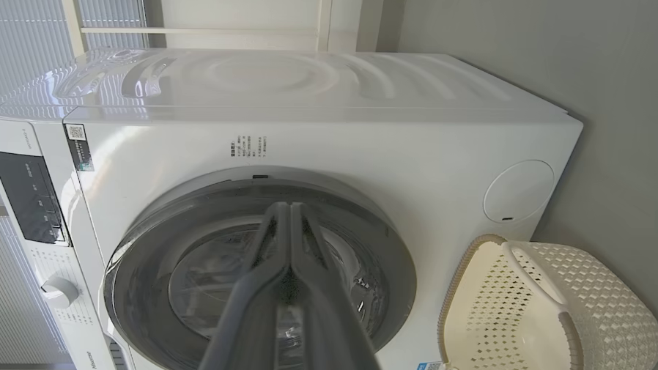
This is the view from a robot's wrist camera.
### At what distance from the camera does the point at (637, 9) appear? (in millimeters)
About 457 millimeters.

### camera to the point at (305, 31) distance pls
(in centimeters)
About 117.1 centimeters.

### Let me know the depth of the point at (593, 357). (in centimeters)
About 40.0 centimeters.

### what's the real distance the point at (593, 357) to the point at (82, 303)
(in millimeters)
About 678 millimeters.

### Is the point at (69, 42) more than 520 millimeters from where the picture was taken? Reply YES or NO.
YES.

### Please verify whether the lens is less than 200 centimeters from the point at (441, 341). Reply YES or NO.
YES.

